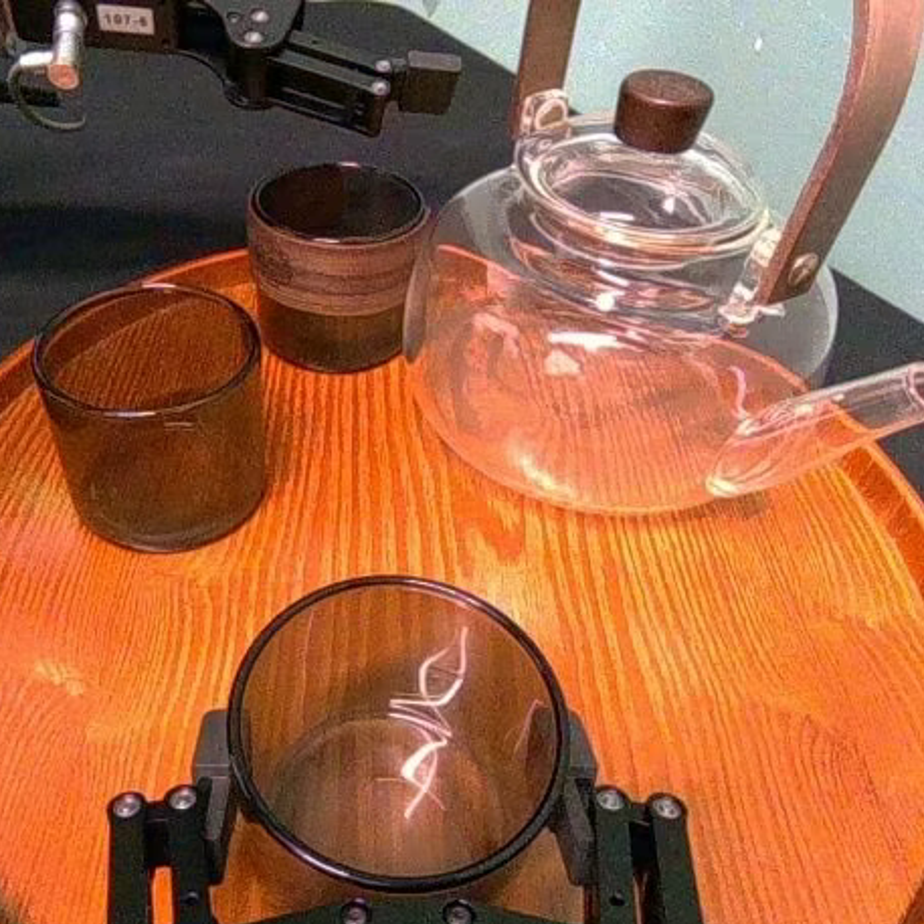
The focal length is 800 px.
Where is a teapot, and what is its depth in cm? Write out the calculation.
Location: (621, 328)
Edge pixels: (632, 76), (745, 492)
Size in the image = √((745 - 632)² + (492 - 76)²) = 431 px
Real size ≈ 12.8 cm
Depth = focal length · real size / size in the image = 800 · 12.8 / 431 = 23.8 cm
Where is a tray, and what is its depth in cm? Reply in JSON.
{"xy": [769, 658], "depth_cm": 23.5}
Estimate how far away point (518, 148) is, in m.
0.263
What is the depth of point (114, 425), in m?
0.218
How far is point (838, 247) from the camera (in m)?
0.418
